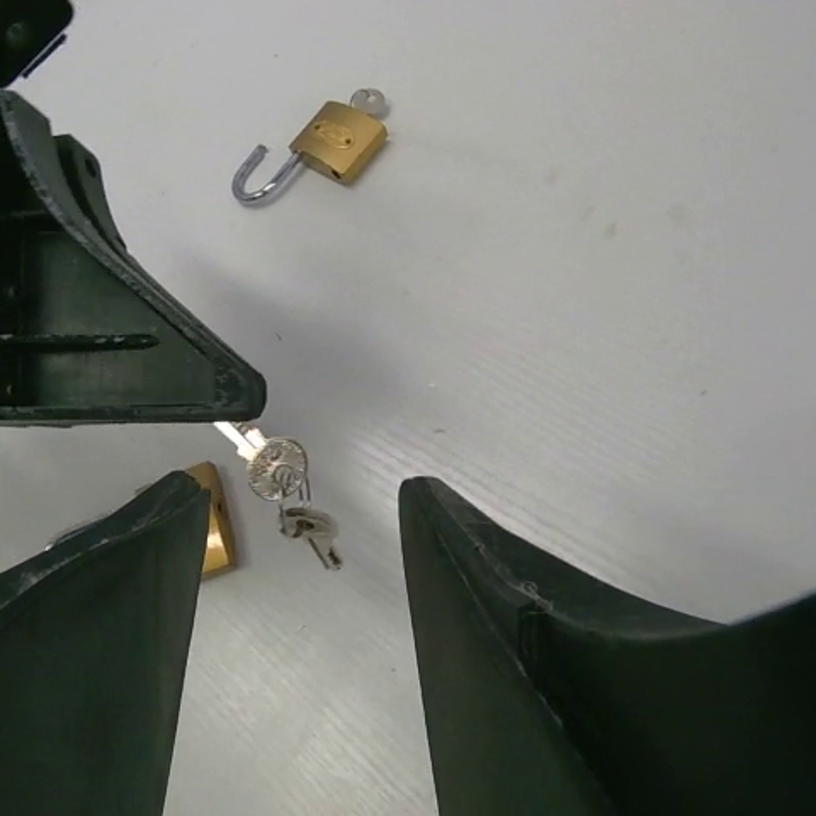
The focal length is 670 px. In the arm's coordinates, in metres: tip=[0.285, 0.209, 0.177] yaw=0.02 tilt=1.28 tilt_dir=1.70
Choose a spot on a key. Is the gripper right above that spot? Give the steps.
Key: at (276, 463)
Where the gripper would land: (436, 585)
Offset right in the picture ≈ -0.023 m
Offset up in the picture ≈ 0.018 m
Picture right, in the arm's axes = (cos(yaw), sin(yaw)) = (cos(0.02), sin(0.02)) = (1.000, 0.020)
Picture up, in the arm's axes = (-sin(yaw), cos(yaw)) = (-0.020, 1.000)
Move = offset right * picture right + offset up * picture up = -0.023 * (1.000, 0.020) + 0.018 * (-0.020, 1.000) = (-0.023, 0.018) m
Target = tip + move = (0.285, 0.209) + (-0.023, 0.018) = (0.262, 0.227) m
Distance to move = sqrt((-0.023)^2 + 0.018^2) = 0.029 m
Lined up (within 0.02 m)? 0.029 >= 0.02, so no
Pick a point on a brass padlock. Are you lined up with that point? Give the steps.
Brass padlock: at (344, 136)
Where the gripper would land: (436, 585)
Offset right in the picture ≈ -0.034 m
Offset up in the picture ≈ 0.256 m
Picture right, in the arm's axes = (cos(yaw), sin(yaw)) = (cos(0.02), sin(0.02)) = (1.000, 0.020)
Picture up, in the arm's axes = (-sin(yaw), cos(yaw)) = (-0.020, 1.000)
Move = offset right * picture right + offset up * picture up = -0.034 * (1.000, 0.020) + 0.256 * (-0.020, 1.000) = (-0.039, 0.255) m
Target = tip + move = (0.285, 0.209) + (-0.039, 0.255) = (0.246, 0.464) m
Distance to move = sqrt((-0.039)^2 + 0.255^2) = 0.258 m
Lined up (within 0.02 m)? 0.258 >= 0.02, so no
